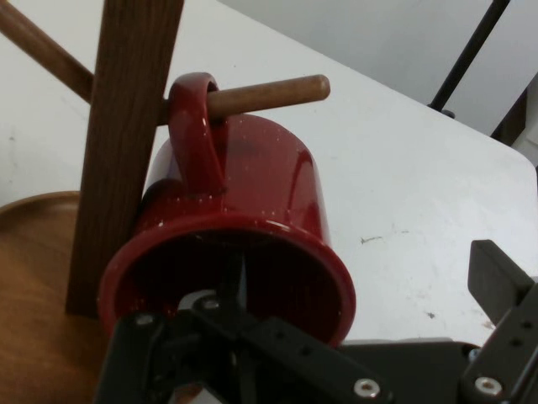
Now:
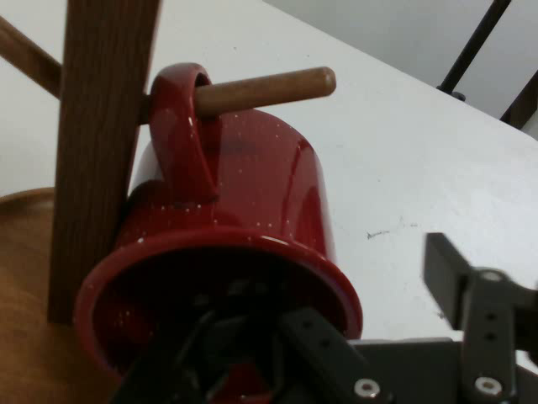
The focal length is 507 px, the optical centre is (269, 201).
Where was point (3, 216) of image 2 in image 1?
[23, 218]
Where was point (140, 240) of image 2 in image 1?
[160, 224]
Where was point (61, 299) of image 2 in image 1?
[80, 289]
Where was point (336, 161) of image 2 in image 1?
[332, 171]
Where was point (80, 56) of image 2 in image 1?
[111, 64]
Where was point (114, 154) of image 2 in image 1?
[136, 151]
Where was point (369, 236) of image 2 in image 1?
[363, 241]
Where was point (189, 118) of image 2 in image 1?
[203, 119]
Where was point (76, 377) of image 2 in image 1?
[92, 363]
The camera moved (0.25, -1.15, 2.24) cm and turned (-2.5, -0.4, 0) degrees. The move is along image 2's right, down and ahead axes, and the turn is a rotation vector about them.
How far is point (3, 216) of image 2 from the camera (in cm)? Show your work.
In image 1: (23, 218)
Lens distortion: small
With the camera's turn undone = (23, 218) rotated by (2.5, 0.4, 0) degrees = (27, 196)
Disparity in x = 27 − 3 = 24 px
Pixels from centre = 27 − 269 = -242 px
Depth = (focal length × move right − pixels from centre × move ahead) ÷ disparity = (507 × 0.25 − (-242) × 2.24) ÷ 24 = (126.75 − (-542.08)) ÷ 24 = 668.83 ÷ 24 = 27.9 cm
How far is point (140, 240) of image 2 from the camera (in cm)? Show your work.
In image 1: (160, 224)
Lens distortion: small
With the camera's turn undone = (160, 224) rotated by (2.5, 0.4, 0) degrees = (164, 202)
Disparity in y = 202 − 240 = -38 px
Pixels from centre = 202 − 201 = 1 px
Depth = (focal length × move down − pixels from centre × move ahead) ÷ disparity = (507 × (-1.15) − 1 × 2.24) ÷ (-38) = (-583.05 − 2.24) ÷ (-38) = -585.29 ÷ (-38) = 15.4 cm
